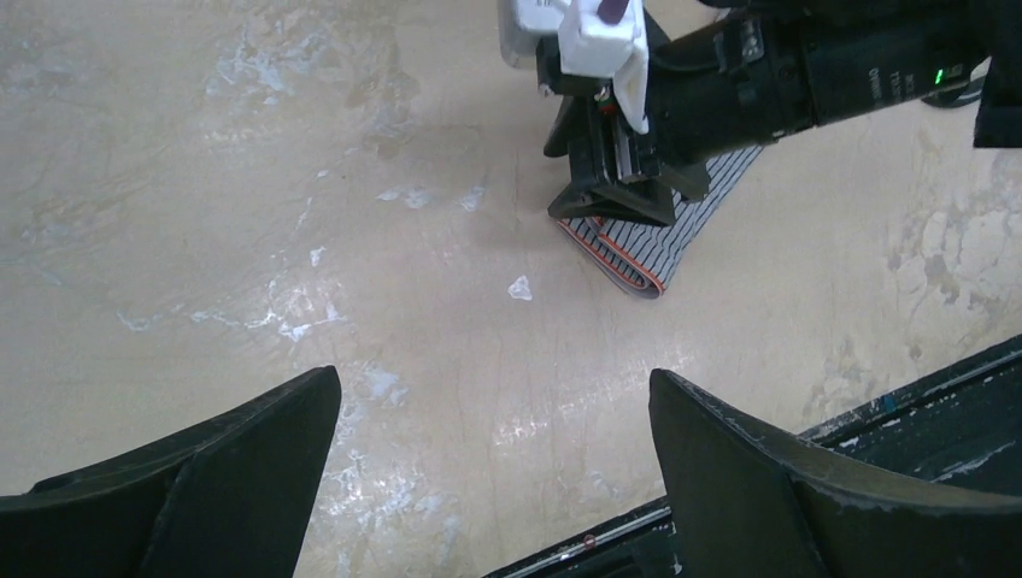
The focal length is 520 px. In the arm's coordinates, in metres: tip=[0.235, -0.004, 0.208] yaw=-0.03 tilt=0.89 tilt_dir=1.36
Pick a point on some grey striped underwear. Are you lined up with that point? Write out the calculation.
Grey striped underwear: pixel (633, 249)
Going straight down, the gripper lands at: (437, 338)
Offset right in the image ≈ 0.125 m
Offset up in the image ≈ 0.061 m
Image right, in the arm's axes = (cos(yaw), sin(yaw)) = (cos(-0.03), sin(-0.03)) = (1.000, -0.030)
Image up, in the arm's axes = (-sin(yaw), cos(yaw)) = (0.030, 1.000)
Move = offset right × image right + offset up × image up = 0.125 × (1.000, -0.030) + 0.061 × (0.030, 1.000) = (0.127, 0.057) m
Goal = tip + move = (0.235, -0.004) + (0.127, 0.057) = (0.362, 0.053) m
Length of the move = √(0.127² + 0.057²) = 0.139 m
Lined up (within 0.02 m)? 0.139 ≥ 0.02, so no
